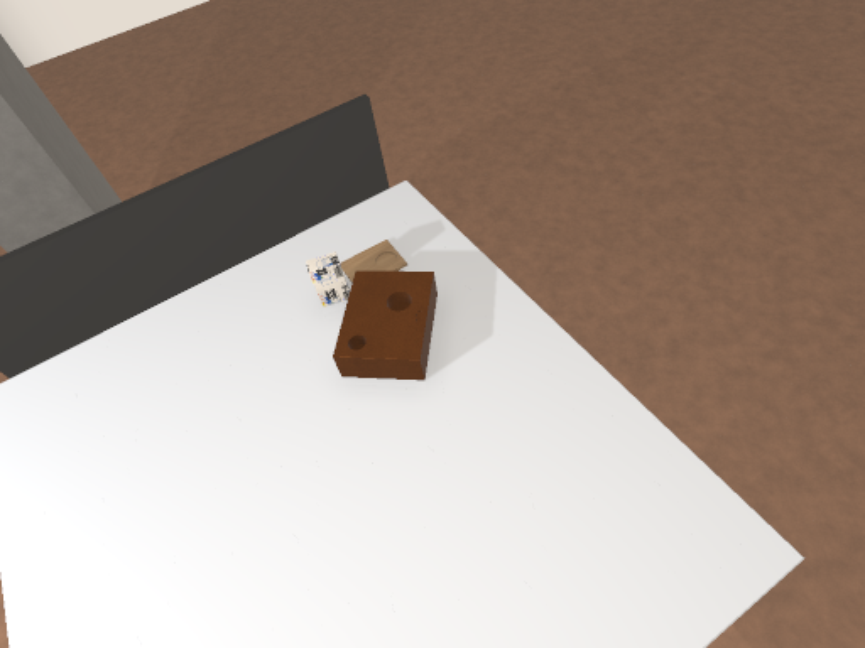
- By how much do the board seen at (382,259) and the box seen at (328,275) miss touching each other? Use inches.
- 0.4 in
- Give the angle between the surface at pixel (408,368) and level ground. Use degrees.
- 89 degrees
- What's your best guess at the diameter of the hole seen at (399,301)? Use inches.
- 1.8 in
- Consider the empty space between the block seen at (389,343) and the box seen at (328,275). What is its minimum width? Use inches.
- 0.8 in
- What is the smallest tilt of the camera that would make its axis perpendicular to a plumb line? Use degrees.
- 52 degrees
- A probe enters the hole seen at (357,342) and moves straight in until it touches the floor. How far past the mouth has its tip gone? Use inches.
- 1.1 in
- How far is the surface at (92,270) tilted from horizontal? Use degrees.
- 90 degrees
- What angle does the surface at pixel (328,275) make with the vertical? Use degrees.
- 1 degree
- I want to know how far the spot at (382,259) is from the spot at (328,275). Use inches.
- 6.2 in
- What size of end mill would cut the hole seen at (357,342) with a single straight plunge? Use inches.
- 1.3 in
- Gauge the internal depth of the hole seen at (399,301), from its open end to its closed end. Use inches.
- 1.2 in
